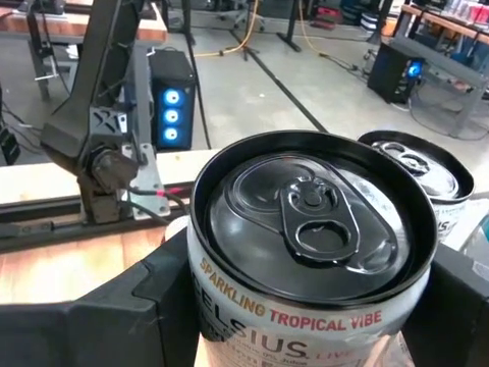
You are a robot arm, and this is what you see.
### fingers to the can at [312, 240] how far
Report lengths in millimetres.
I'd put it at 39 millimetres.

